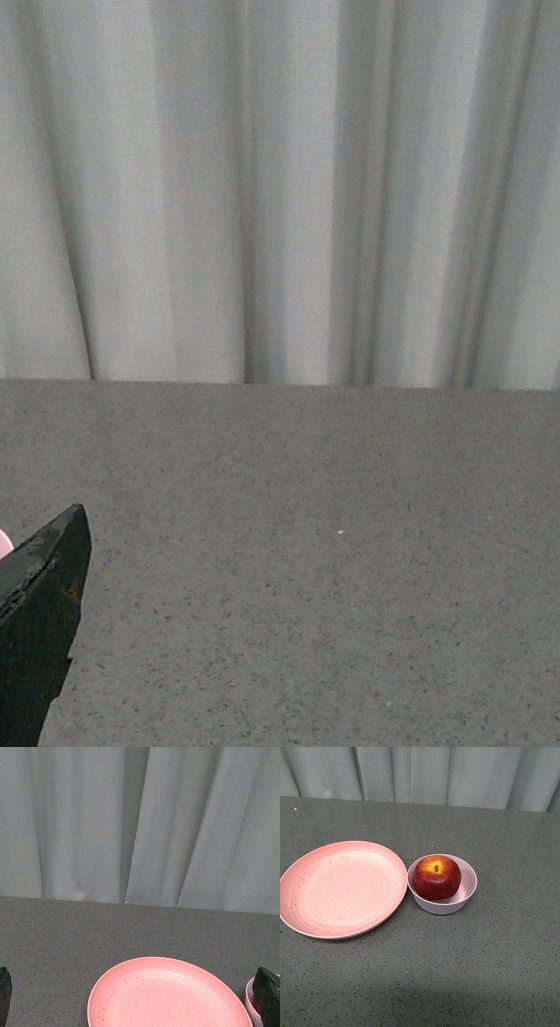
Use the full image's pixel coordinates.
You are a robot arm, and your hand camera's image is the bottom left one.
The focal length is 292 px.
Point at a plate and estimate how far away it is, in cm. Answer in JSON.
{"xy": [170, 1022], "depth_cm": 41.6}
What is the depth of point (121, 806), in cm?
58.0
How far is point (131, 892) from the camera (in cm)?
68.8
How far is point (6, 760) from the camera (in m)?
0.547
